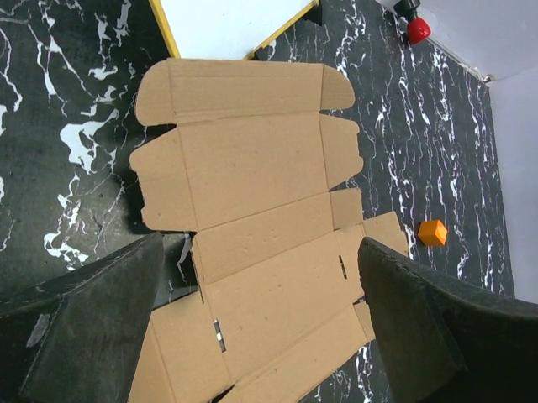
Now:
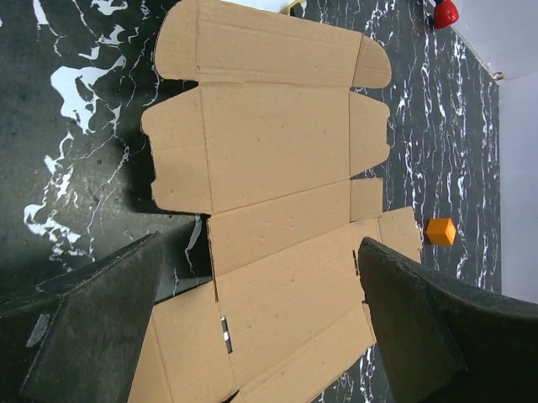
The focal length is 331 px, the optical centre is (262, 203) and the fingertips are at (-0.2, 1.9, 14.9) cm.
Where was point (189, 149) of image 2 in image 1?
[172, 178]
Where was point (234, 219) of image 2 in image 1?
[219, 234]
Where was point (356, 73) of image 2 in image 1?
[322, 98]
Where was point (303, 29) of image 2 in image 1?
[265, 69]
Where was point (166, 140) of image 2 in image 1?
[151, 174]
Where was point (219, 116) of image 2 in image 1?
[197, 149]
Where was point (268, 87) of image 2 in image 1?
[239, 120]
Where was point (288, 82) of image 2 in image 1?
[257, 114]
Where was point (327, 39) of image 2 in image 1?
[289, 73]
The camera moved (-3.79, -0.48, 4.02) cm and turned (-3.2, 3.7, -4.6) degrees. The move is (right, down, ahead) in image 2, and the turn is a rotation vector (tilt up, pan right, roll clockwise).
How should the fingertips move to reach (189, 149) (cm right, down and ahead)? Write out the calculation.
Same point in image 1: (172, 178)
Lens distortion: small
With the camera's turn undone = (172, 178) rotated by (3.2, -3.7, 4.6) degrees = (151, 150)
Shift in x = 151 − 189 = -38 px
Pixels from centre = 151 − 262 = -111 px
Depth = (focal length × move right − pixels from centre × move ahead) ÷ shift = (331 × (-3.79) − (-111) × 4.02) ÷ (-38) = (-1254.49 − (-446.22)) ÷ (-38) = -808.27 ÷ (-38) = 21.3 cm
Right of the camera = (x − centre x) × depth ÷ focal length = (189 − 262) × 21.3 ÷ 331 = -4.7 cm
Down from the camera = (y − centre y) × depth ÷ focal length = (149 − 203) × 21.3 ÷ 331 = -3.5 cm
Offset = (right, down, depth) − fingertips = (-4.7, -3.5, 21.3) − (-0.2, 1.9, 14.9) = (-4.5, -5.4, 6.4) cm
Between the fingers? no
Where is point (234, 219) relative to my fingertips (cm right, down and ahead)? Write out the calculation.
Same point in image 1: (219, 234)
Lens distortion: small
With the camera's turn undone = (219, 234) rotated by (3.2, -3.7, 4.6) degrees = (196, 211)
Shift in x = 196 − 234 = -38 px
Pixels from centre = 196 − 262 = -66 px
Depth = (focal length × move right − pixels from centre × move ahead) ÷ shift = (331 × (-3.79) − (-66) × 4.02) ÷ (-38) = (-1254.49 − (-265.32)) ÷ (-38) = -989.17 ÷ (-38) = 26.0 cm
Right of the camera = (x − centre x) × depth ÷ focal length = (234 − 262) × 26.0 ÷ 331 = -2.2 cm
Down from the camera = (y − centre y) × depth ÷ focal length = (219 − 203) × 26.0 ÷ 331 = 1.3 cm
Offset = (right, down, depth) − fingertips = (-2.2, 1.3, 26.0) − (-0.2, 1.9, 14.9) = (-2.0, -0.6, 11.1) cm
Between the fingers? no
